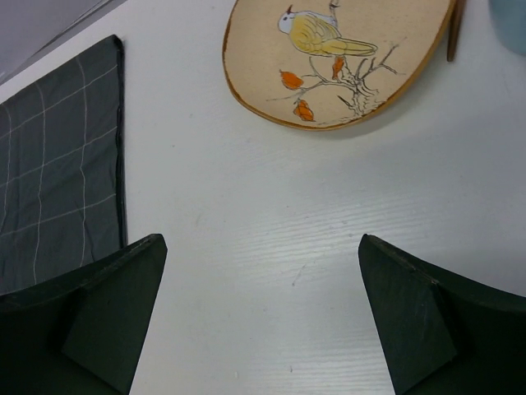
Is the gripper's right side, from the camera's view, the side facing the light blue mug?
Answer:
yes
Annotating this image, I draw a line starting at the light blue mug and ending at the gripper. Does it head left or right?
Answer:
left
